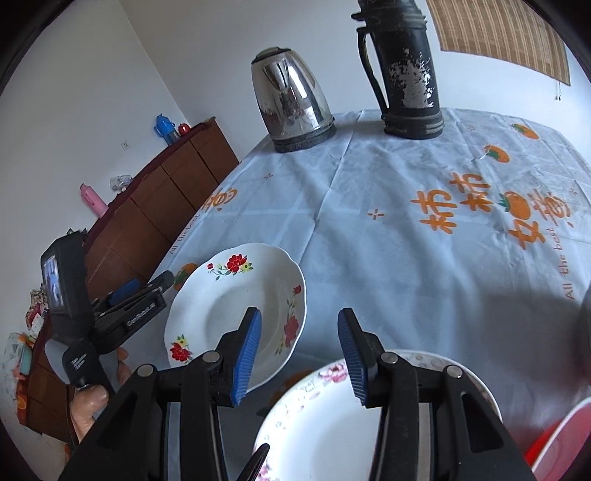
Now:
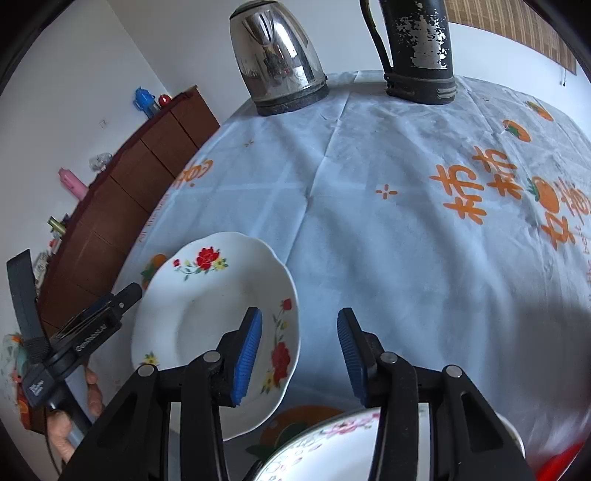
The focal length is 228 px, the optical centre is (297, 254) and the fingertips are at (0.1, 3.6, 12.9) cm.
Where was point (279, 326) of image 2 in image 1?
[291, 305]
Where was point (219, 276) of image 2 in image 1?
[245, 276]
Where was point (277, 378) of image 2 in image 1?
[287, 341]
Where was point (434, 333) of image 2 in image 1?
[408, 313]
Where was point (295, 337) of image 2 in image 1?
[302, 309]
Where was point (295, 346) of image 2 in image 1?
[301, 318]
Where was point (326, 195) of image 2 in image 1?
[329, 218]
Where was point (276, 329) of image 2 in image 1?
[289, 308]
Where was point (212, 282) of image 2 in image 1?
[239, 281]
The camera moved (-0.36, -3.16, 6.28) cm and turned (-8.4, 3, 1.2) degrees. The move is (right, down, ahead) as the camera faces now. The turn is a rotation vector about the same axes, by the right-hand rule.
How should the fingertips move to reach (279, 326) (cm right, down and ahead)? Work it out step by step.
Same point in image 1: (291, 305)
Lens distortion: small
Corrected for the turn = (291, 305) rotated by (8.4, -3, -1.2) degrees = (280, 271)
Parallax in y = 271 - 326 = -55 px
Pixels from centre = 271 - 254 = 17 px
Depth = (focal length * move down - pixels from centre * move ahead) / parallax = (228 * (-3.16) - 17 * 6.28) / (-55) = (-720.48 - 106.76) / (-55) = -827.24 / (-55) = 15.0 cm
Right of the camera ≈ -1.2 cm
Down from the camera ≈ 4.9 cm
From the fingertips = (right, down, depth) - fingertips = (-1.2, 4.9, 15.0) - (0.1, 3.6, 12.9) = (-1.3, 1.3, 2.1) cm
Between the fingers? no
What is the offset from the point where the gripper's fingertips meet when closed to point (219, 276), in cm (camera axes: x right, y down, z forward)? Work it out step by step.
Same point in image 1: (245, 276)
Lens distortion: small
Corrected for the turn = (245, 276) rotated by (8.4, -3, -1.2) degrees = (233, 244)
Parallax in y = 244 - 276 = -32 px
Pixels from centre = 244 - 254 = -10 px
Depth = (focal length * move down - pixels from centre * move ahead) / parallax = (228 * (-3.16) - (-10) * 6.28) / (-32) = (-720.48 - (-62.8)) / (-32) = -657.68 / (-32) = 20.6 cm
Right of the camera ≈ -7.4 cm
Down from the camera ≈ 2.1 cm
From the fingertips = (right, down, depth) - fingertips = (-7.4, 2.1, 20.6) - (0.1, 3.6, 12.9) = (-7.5, -1.5, 7.7) cm
Between the fingers? no
